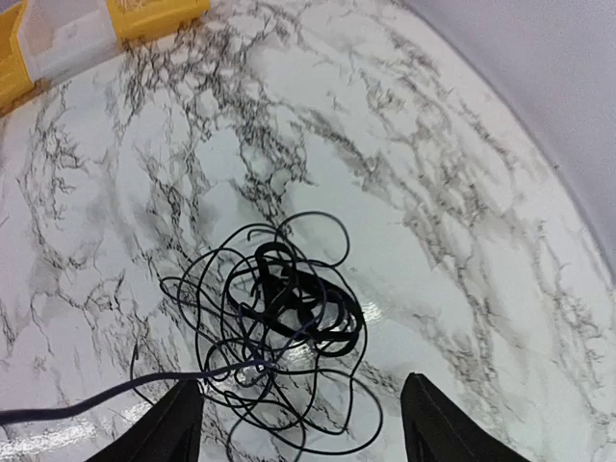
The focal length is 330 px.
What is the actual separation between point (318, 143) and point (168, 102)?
0.159m

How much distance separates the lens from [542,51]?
0.276 metres

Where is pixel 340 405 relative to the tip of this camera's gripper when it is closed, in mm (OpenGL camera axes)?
(27, -74, -119)

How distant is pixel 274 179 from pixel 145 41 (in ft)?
0.882

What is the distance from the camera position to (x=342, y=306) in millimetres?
228

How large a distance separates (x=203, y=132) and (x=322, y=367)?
22.6 cm

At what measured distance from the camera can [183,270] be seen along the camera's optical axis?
242mm

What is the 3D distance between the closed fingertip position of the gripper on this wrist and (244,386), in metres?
0.140

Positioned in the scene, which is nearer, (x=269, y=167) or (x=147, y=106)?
(x=269, y=167)

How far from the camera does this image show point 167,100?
0.304 metres

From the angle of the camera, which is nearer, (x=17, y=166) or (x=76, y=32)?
(x=17, y=166)

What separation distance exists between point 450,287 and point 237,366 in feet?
0.584

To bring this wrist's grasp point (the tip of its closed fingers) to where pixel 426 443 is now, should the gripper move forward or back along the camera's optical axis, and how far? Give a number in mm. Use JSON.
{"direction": "back", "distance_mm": 19}

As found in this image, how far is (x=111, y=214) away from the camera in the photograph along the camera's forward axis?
255 millimetres

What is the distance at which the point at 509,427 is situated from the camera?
0.677 ft

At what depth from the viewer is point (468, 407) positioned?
8.42 inches

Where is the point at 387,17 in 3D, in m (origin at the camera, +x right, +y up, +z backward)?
(0.122, 0.294, -0.388)

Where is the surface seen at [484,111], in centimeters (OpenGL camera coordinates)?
(21.7, 13.8, -33.3)

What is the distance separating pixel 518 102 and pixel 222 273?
0.406m

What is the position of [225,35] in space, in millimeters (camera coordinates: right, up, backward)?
(-90, 235, -350)

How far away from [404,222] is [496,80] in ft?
0.898

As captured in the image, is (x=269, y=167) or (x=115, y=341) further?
(x=269, y=167)

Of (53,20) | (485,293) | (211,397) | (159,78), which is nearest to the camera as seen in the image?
(211,397)

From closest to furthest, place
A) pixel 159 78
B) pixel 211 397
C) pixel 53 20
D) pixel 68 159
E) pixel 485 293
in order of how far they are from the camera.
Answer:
pixel 211 397 < pixel 485 293 < pixel 68 159 < pixel 159 78 < pixel 53 20

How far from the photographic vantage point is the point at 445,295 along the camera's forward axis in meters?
0.248

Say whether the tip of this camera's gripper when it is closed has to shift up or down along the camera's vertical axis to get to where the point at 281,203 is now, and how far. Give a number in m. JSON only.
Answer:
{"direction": "up", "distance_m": 0.072}

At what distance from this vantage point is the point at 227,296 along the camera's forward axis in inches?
9.17
